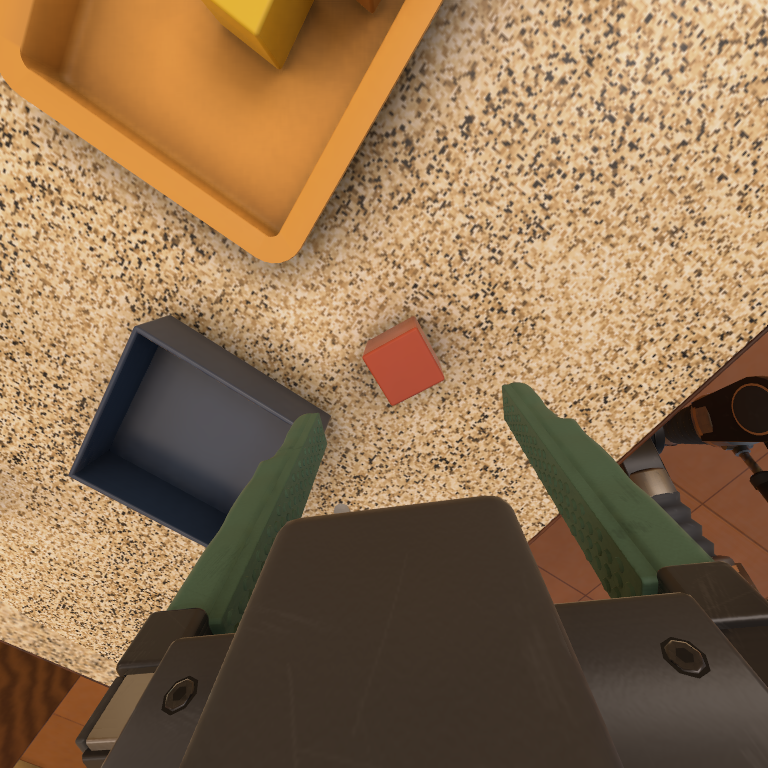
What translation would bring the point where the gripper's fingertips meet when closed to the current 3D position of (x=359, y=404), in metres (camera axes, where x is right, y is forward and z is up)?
(-0.031, 0.123, -0.002)

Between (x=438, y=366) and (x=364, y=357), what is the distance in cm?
4.7

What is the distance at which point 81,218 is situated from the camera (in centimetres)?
25.0

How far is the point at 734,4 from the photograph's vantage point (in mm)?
198

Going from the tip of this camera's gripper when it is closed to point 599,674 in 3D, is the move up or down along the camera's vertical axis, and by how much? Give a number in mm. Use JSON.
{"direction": "down", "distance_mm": 22}

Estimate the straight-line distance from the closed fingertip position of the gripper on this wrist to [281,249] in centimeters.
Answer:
13.3

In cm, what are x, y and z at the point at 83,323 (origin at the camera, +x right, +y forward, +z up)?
(-22.3, 27.6, 4.5)

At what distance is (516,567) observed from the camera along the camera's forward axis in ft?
0.122

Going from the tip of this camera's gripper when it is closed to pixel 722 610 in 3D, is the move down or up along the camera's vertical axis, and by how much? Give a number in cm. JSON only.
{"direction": "down", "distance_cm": 2.1}

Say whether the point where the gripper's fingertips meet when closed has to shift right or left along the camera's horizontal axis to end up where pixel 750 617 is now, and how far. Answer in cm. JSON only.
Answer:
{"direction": "right", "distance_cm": 4.4}

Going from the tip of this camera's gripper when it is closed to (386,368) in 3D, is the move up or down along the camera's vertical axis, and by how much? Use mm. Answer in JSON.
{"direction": "up", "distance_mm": 24}

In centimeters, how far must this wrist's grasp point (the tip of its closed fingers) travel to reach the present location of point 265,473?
6.9

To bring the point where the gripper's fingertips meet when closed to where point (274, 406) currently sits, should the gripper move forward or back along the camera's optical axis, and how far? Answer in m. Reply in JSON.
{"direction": "forward", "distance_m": 0.088}

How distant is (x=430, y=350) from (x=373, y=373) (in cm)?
3.9

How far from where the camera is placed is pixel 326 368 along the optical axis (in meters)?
0.281

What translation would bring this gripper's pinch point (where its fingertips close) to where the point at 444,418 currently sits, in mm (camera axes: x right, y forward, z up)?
(35, 124, -13)

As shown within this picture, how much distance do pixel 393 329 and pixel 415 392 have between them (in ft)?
0.157

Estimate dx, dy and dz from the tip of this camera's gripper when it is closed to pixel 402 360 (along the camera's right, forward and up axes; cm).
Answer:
(0.0, 6.7, 2.9)

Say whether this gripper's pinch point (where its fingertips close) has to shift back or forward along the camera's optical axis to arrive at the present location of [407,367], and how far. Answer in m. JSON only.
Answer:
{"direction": "forward", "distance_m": 0.069}

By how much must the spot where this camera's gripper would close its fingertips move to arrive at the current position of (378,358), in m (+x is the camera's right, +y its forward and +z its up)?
(-0.016, 0.067, 0.030)
